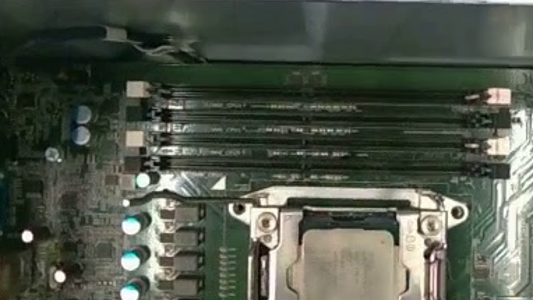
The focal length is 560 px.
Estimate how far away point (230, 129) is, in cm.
23.9
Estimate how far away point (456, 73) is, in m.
0.234
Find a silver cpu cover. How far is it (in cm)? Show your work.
Position in the image: (331, 247)
Endpoints: (251, 272), (445, 274)
Apparent size = √((445 − 251)² + (274 − 272)²) = 194 px
Actual size ≈ 8.2 cm
Distance from the camera = focal length × actual size ÷ apparent size = 560 × 8.2 ÷ 194 = 23.7 cm
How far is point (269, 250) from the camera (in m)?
0.235
